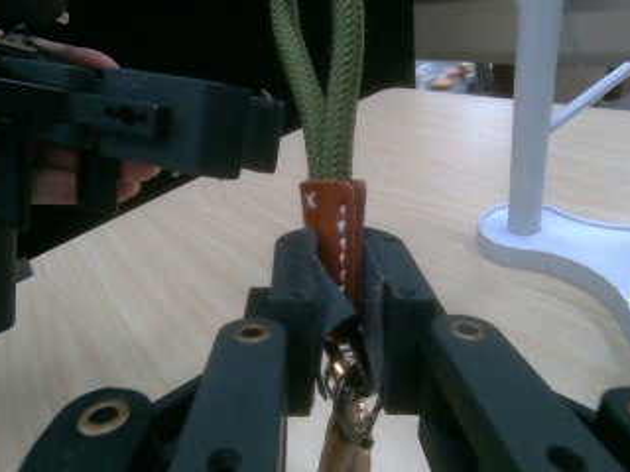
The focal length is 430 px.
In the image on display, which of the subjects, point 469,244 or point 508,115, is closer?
point 469,244

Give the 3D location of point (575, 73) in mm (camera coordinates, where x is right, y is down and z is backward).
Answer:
(1000, -625, -1680)

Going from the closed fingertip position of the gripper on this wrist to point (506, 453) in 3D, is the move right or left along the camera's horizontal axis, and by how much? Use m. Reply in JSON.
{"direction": "right", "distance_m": 0.017}

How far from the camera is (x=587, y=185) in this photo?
34.2 cm

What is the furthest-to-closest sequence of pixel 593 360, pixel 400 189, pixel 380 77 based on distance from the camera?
pixel 380 77 → pixel 400 189 → pixel 593 360

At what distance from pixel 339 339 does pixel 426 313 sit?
0.02 meters

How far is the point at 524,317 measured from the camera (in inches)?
9.72

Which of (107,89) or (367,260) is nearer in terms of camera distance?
(367,260)

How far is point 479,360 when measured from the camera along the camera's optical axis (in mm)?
63

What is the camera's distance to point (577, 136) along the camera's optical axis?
0.41 m

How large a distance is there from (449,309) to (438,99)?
39.8 cm

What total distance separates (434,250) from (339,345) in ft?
0.80

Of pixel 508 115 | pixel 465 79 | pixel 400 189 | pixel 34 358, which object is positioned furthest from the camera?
pixel 465 79

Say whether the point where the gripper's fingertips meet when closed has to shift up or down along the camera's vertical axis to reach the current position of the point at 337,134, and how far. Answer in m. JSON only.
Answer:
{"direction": "up", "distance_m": 0.030}

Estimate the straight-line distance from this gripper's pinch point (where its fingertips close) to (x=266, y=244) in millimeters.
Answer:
251

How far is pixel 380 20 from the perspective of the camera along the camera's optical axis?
1.26 m

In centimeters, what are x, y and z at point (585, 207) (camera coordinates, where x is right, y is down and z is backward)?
(19.8, -2.1, -32.1)

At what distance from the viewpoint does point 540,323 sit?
0.24 m

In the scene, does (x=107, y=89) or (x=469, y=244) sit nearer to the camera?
(x=107, y=89)

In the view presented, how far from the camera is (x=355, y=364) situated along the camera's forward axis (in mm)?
83

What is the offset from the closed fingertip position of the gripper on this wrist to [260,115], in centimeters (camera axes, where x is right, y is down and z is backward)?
(-2.1, -4.7, -2.3)

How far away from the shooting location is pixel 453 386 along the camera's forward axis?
0.06m

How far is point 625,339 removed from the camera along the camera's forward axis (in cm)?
22.3

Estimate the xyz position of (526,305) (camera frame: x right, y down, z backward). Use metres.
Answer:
(0.123, 0.041, -0.254)

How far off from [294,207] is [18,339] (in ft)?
0.81

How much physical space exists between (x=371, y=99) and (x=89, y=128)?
56.2cm

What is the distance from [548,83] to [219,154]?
0.670ft
